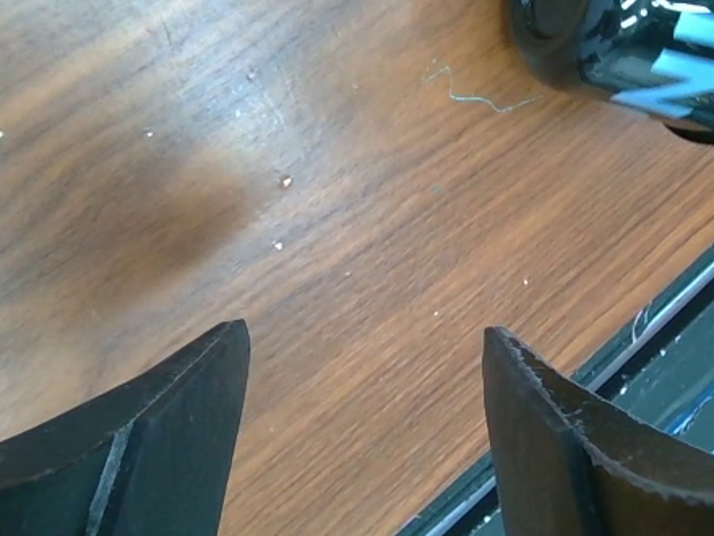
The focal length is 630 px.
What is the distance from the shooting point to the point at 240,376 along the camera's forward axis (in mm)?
144

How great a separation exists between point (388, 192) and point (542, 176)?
7.7 centimetres

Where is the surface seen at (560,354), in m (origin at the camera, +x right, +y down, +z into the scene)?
(0.101, 0.043, 0.311)

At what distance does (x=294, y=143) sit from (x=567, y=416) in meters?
0.142

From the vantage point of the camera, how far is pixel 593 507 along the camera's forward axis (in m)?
0.070

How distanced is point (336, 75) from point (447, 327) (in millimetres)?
117

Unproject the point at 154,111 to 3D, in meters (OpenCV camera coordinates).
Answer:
(-0.059, -0.046, 0.185)

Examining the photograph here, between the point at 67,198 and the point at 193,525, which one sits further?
the point at 67,198

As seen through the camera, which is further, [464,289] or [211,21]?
[464,289]

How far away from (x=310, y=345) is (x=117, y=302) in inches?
2.79

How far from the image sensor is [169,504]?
0.327 ft

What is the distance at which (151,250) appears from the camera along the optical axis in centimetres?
19.8

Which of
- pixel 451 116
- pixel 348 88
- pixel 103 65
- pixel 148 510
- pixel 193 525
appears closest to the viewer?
pixel 148 510

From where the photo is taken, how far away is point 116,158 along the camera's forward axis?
0.605 feet

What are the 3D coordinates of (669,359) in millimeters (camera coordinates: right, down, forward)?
(182, 53, 359)

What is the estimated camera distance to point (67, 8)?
0.166 m

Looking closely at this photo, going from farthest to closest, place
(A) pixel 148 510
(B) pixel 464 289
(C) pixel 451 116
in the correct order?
(B) pixel 464 289, (C) pixel 451 116, (A) pixel 148 510

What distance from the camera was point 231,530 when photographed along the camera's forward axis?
0.249 metres

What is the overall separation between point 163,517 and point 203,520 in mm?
23

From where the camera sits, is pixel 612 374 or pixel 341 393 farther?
pixel 612 374

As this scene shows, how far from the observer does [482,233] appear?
0.855ft

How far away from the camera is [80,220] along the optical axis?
186mm

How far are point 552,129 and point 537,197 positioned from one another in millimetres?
30
